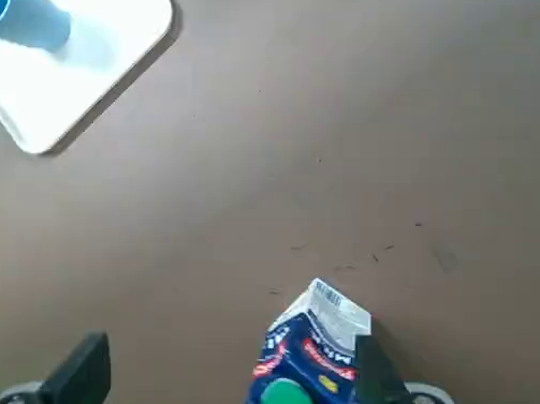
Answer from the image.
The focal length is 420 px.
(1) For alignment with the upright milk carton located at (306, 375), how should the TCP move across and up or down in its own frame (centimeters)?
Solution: Aligning the claw with the upright milk carton located at (306, 375) in the tool frame takes 4.0 centimeters right and 7.8 centimeters down.
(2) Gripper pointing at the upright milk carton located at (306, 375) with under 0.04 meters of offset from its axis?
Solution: no
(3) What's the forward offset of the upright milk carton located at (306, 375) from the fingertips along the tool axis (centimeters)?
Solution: The gripper's remaining advance to be level with the upright milk carton located at (306, 375) is 10.8 centimeters.
